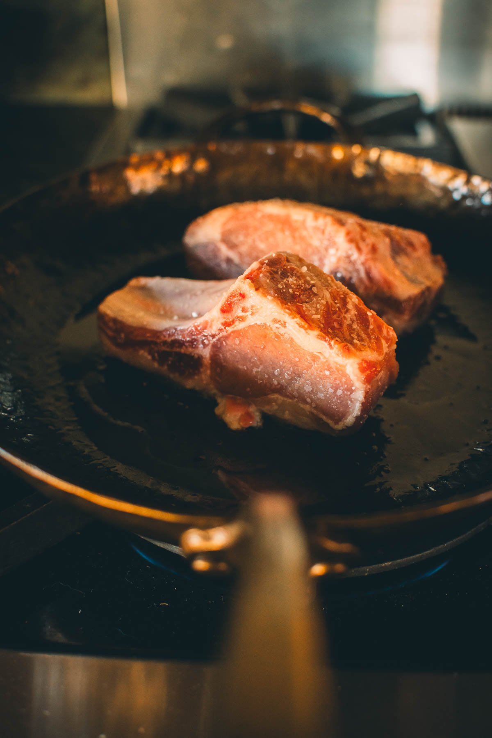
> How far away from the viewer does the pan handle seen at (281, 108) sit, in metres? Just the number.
0.597
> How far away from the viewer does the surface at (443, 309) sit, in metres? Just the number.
0.508
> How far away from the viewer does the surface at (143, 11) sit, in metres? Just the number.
0.848
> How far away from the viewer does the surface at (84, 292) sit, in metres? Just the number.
0.523
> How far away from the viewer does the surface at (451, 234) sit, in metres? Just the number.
0.565
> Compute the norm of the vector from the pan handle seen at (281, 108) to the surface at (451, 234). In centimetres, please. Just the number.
13.9
